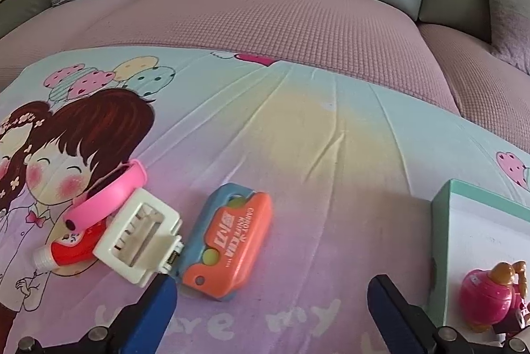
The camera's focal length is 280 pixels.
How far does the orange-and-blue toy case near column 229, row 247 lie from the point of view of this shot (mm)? Looks like 150 mm.
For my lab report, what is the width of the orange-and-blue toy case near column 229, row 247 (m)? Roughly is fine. Best guess: 0.04 m.
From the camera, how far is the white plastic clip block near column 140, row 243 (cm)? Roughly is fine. Depth: 15 cm.
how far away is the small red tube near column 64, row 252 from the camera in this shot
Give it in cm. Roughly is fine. Around 14 cm.
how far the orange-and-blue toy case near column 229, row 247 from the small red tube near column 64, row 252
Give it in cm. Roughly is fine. Roughly 11 cm in a straight line.
